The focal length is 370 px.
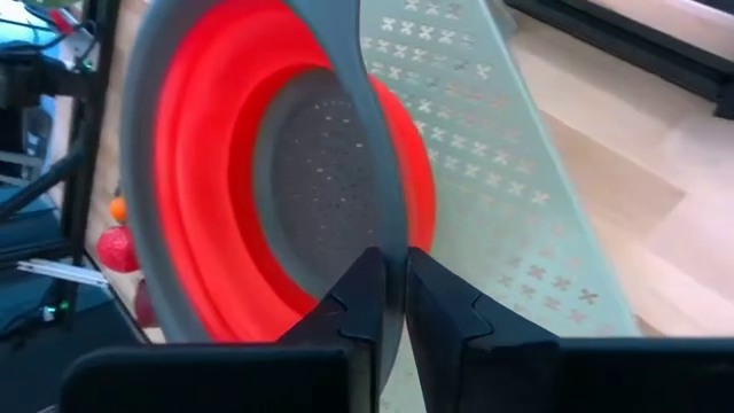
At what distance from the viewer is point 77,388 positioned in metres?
0.036

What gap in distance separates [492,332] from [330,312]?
2.8 cm

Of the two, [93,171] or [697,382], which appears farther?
[93,171]

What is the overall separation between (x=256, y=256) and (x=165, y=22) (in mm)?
121

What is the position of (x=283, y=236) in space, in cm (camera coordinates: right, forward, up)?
(-4.4, 20.2, -1.8)

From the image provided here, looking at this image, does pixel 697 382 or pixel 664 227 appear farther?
pixel 664 227

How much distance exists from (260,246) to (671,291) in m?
0.270

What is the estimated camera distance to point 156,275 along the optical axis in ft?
0.690

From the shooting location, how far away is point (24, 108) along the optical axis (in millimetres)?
555

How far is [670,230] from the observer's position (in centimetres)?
24.5

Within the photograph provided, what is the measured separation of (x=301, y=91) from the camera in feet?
0.573

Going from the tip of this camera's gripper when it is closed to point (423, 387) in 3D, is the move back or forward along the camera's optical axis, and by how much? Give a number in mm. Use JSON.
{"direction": "back", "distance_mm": 24}

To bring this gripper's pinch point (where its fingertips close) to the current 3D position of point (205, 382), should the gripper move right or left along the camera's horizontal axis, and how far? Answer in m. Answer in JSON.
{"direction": "left", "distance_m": 0.026}

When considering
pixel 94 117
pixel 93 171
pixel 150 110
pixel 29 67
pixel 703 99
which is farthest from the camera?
pixel 93 171

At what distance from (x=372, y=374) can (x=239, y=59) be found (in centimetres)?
15.8

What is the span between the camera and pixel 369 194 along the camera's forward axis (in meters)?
0.160

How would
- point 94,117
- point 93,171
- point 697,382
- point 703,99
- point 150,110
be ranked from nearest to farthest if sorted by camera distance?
point 697,382, point 150,110, point 703,99, point 94,117, point 93,171

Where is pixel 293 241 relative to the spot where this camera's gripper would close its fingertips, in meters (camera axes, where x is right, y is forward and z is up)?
(-0.049, 0.089, -0.001)

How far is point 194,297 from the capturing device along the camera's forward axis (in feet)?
0.662

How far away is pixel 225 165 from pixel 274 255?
0.183ft

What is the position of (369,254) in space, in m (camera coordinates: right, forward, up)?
(0.001, 0.100, -0.013)

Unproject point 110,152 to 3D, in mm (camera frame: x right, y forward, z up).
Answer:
(-451, 657, 93)

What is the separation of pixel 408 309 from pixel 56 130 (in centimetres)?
93.8

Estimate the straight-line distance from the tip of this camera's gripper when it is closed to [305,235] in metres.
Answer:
0.092

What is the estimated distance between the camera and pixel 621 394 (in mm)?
37

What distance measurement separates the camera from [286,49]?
16.4 centimetres

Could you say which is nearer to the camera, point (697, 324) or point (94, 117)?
point (697, 324)
